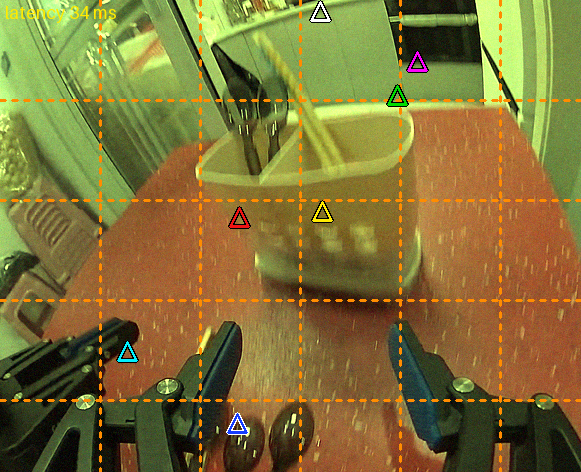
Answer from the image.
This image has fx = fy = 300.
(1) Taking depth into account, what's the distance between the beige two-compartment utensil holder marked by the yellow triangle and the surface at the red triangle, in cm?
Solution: 8.0
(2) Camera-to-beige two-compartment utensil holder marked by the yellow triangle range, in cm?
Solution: 18.3
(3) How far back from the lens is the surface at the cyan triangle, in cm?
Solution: 29.6
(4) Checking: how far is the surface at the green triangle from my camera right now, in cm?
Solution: 173.2
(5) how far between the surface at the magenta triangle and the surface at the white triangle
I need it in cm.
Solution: 69.4
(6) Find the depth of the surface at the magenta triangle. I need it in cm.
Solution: 149.1
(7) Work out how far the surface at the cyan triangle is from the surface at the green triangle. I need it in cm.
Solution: 200.2
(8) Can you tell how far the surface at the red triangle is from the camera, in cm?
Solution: 23.6
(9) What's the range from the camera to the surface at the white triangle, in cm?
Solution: 150.0
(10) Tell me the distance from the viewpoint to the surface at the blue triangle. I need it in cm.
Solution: 20.0
